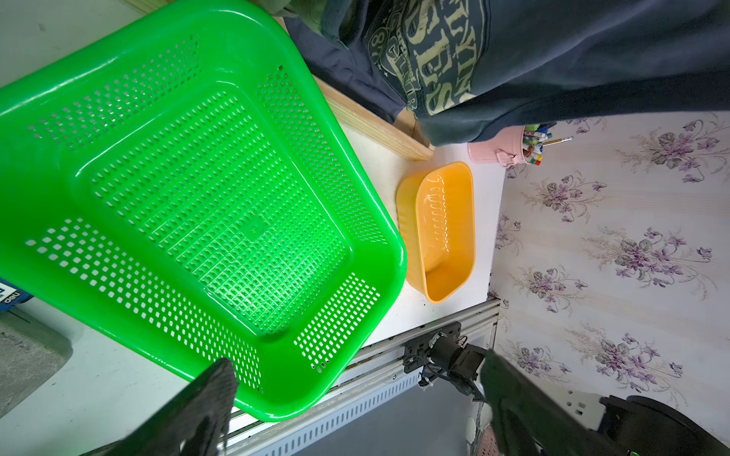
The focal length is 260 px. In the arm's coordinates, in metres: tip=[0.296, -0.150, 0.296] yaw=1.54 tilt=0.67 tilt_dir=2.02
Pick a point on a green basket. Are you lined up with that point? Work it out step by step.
Green basket: pixel (206, 233)
Going straight down, the gripper lands at: (231, 234)
Offset right in the picture ≈ -0.027 m
Offset up in the picture ≈ 0.005 m
Picture right, in the arm's axes = (cos(yaw), sin(yaw)) = (cos(1.54), sin(1.54)) = (0.031, 1.000)
Picture up, in the arm's axes = (-sin(yaw), cos(yaw)) = (-1.000, 0.031)
Move = offset right · picture right + offset up · picture up = -0.027 · (0.031, 1.000) + 0.005 · (-1.000, 0.031) = (-0.006, -0.027) m
Target = tip + move = (0.296, -0.150) + (-0.006, -0.027) = (0.290, -0.177) m
Distance to move = √((-0.006)² + (-0.027)²) = 0.028 m
Lined up (within 0.02 m)? 0.028 ≥ 0.02, so no
